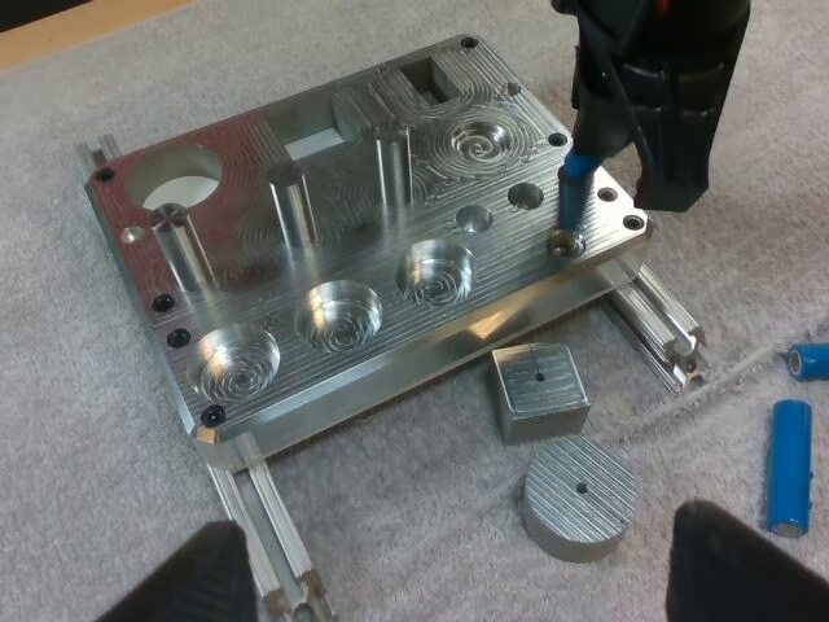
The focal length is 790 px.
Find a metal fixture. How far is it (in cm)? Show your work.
Pixel: (579, 489)
Opposite edges: (544, 550), (607, 450)
Size in pixels = √((607 - 544)² + (550 - 450)²) = 118 px
Real size ≈ 5.3 cm
Depth = focal length × real size / size in pixels = 790 × 5.3 / 118 = 35.5 cm
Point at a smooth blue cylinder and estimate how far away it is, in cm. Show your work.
Pixel: (790, 447)
Opposite edges: (788, 535), (790, 399)
Size in pixels = √((790 - 788)² + (535 - 399)²) = 136 px
Real size ≈ 6.7 cm
Depth = focal length × real size / size in pixels = 790 × 6.7 / 136 = 38.9 cm
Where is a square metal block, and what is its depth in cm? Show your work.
Pixel: (542, 398)
Opposite edges: (498, 397), (581, 383)
Size in pixels = √((581 - 498)² + (397 - 383)²) = 84 px
Real size ≈ 4.1 cm
Depth = focal length × real size / size in pixels = 790 × 4.1 / 84 = 38.6 cm
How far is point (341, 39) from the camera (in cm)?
57.3
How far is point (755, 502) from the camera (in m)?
0.376
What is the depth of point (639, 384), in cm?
41.2
